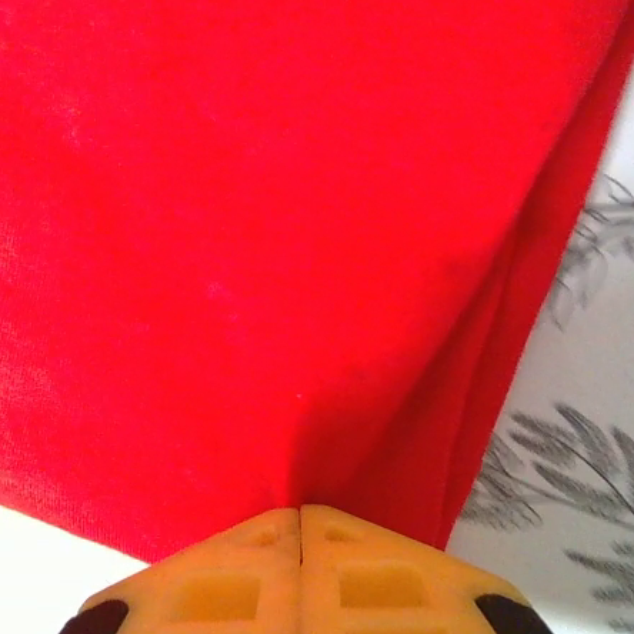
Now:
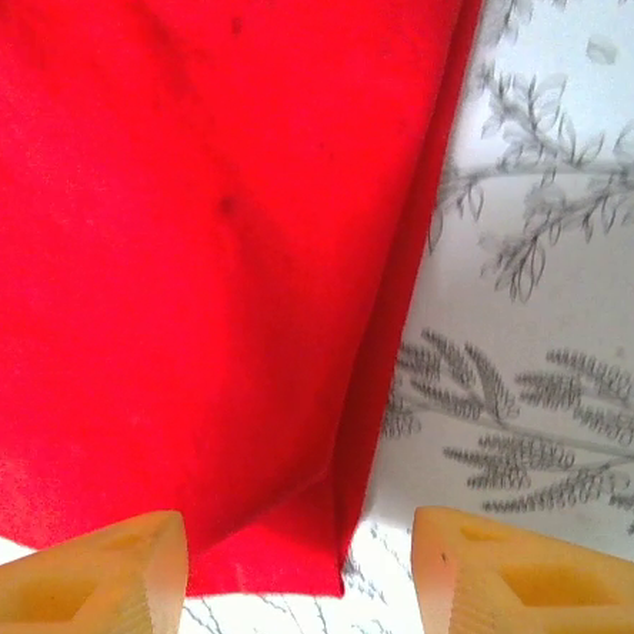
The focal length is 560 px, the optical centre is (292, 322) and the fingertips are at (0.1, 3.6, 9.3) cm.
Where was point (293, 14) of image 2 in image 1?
out of view
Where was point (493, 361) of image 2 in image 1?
out of view
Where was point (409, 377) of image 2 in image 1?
[533, 459]
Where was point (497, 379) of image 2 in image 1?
out of view
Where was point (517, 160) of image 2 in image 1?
out of view
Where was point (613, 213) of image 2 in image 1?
out of view
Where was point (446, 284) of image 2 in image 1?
[600, 349]
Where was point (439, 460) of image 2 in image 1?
[562, 564]
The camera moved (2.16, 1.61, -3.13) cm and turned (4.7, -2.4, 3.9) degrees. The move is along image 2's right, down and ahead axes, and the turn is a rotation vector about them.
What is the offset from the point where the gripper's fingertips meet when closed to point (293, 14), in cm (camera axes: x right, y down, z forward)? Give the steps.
In image 1: out of view, so can't triangulate
Depth ≈ 11.8 cm
Right of the camera = (x - centre x) · depth / focal length = (293 - 292) · 11.8 / 560 = 0.0 cm
Down from the camera = (y - centre y) · depth / focal length = (14 - 322) · 11.8 / 560 = -6.5 cm
From the fingertips = (right, down, depth) - fingertips = (0.0, -6.5, 11.8) - (0.1, 3.6, 9.3) = (-0.1, -10.1, 2.5) cm
If I closed now, would that point be between the fingertips? no
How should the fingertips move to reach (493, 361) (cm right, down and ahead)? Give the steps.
In image 1: out of view, so can't triangulate
Depth ≈ 11.7 cm
Right of the camera = (x - centre x) · depth / focal length = (493 - 292) · 11.7 / 560 = 4.2 cm
Down from the camera = (y - centre y) · depth / focal length = (361 - 322) · 11.7 / 560 = 0.8 cm
From the fingertips = (right, down, depth) - fingertips = (4.2, 0.8, 11.7) - (0.1, 3.6, 9.3) = (4.1, -2.8, 2.4) cm
If I closed now, would that point be between the fingertips? no
